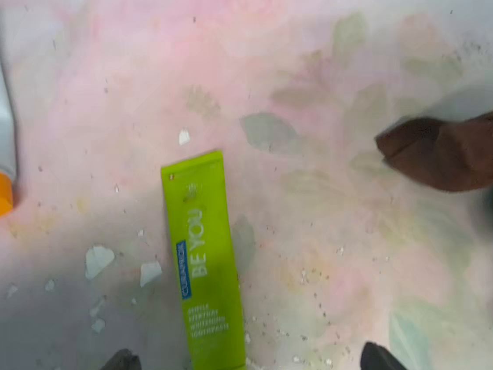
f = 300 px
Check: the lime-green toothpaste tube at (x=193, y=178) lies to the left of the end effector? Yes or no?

yes

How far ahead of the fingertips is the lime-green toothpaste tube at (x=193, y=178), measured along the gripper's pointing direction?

Looks like 11 centimetres.

